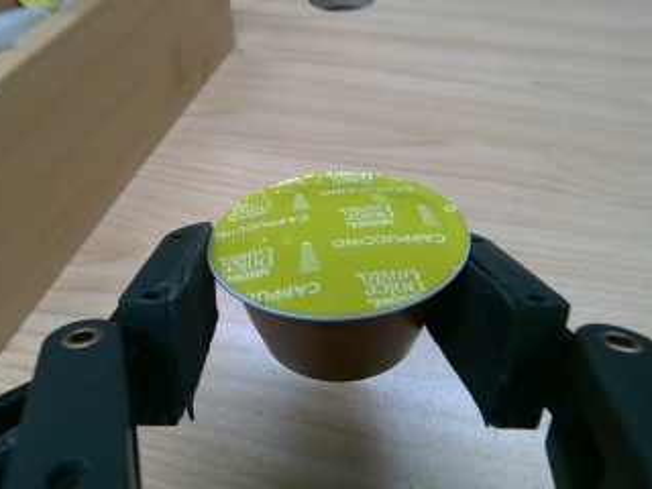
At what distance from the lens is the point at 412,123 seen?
0.232 metres

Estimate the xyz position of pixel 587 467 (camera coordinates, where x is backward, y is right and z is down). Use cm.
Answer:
(-6.4, 3.6, 3.1)

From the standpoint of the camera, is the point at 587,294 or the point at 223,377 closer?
the point at 223,377

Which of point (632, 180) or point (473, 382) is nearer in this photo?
point (473, 382)

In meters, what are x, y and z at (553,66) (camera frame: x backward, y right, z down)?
(-0.263, 0.129, -0.102)

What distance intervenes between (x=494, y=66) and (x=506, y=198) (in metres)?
0.108

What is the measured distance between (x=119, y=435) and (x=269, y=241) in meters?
0.046

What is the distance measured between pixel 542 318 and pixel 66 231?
17.3 cm

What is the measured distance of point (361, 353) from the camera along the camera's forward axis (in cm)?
7.9

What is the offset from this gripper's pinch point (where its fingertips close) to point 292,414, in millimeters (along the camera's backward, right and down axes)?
(-28, -10, 48)

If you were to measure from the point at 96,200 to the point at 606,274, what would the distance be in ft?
0.680

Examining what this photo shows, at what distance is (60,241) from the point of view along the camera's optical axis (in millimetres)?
170

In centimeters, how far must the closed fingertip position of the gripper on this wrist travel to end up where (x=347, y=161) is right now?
11.1

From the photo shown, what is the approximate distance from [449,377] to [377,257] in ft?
0.287

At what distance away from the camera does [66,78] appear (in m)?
0.157

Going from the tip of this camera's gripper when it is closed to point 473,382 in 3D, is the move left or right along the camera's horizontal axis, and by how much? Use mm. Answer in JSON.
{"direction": "right", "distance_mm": 28}

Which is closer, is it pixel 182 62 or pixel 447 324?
pixel 447 324

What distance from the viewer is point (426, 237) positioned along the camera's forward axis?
0.082m

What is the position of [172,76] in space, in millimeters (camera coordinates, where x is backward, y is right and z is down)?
(-224, -80, -88)

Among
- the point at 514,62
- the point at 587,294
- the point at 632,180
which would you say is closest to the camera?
the point at 587,294

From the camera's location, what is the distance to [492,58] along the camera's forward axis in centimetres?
27.0

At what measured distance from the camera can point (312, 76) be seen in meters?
0.261

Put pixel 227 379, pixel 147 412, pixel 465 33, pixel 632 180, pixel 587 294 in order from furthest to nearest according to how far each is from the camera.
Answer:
pixel 465 33 → pixel 632 180 → pixel 587 294 → pixel 227 379 → pixel 147 412

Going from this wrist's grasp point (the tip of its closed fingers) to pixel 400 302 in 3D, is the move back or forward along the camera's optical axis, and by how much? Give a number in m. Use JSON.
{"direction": "back", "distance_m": 0.042}

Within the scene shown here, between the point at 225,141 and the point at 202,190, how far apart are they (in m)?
0.036

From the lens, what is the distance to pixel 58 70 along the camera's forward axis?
15.2 cm

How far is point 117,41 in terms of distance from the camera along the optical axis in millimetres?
179
